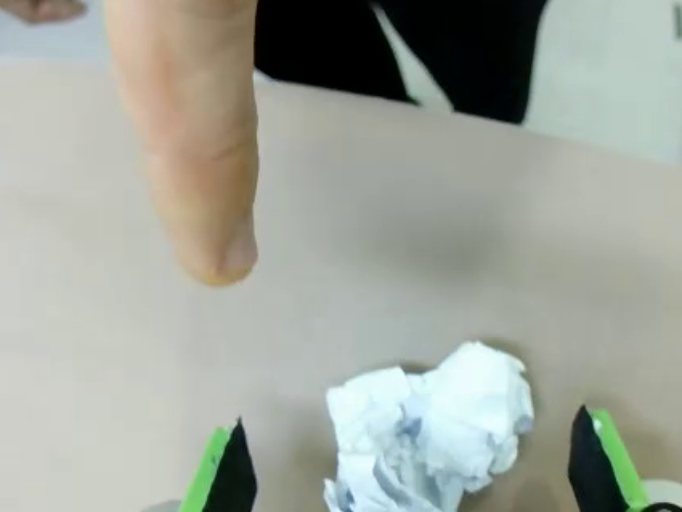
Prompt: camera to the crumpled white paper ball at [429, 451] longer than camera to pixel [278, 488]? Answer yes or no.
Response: No.

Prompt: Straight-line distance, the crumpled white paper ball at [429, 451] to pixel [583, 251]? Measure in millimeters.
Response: 75

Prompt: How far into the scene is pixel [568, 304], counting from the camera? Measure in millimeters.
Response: 163

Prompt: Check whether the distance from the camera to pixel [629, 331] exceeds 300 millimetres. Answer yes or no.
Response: No.

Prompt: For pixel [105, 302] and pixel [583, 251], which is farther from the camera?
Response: pixel [105, 302]

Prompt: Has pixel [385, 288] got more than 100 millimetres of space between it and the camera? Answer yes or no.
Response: Yes.

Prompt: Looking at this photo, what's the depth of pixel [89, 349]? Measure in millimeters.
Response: 201

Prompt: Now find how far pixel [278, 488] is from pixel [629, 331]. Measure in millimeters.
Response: 119

